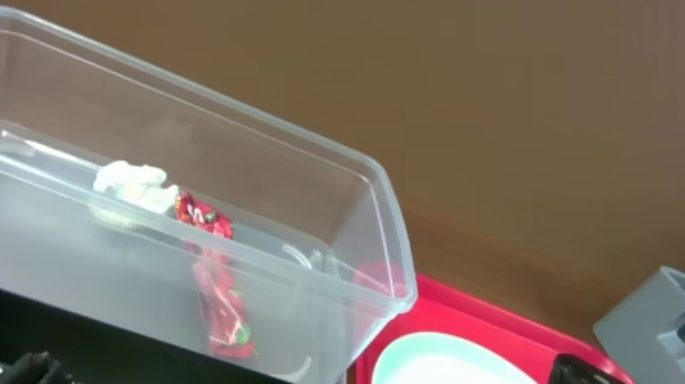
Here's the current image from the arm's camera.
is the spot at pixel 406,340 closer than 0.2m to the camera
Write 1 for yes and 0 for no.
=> 0
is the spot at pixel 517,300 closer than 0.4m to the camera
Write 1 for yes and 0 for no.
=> 0
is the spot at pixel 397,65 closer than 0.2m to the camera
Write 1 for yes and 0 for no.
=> 0
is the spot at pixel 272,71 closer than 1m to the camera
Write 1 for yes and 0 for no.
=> 1
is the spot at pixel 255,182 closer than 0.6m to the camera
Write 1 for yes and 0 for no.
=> 1
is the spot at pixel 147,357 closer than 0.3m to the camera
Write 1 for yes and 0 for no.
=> 1
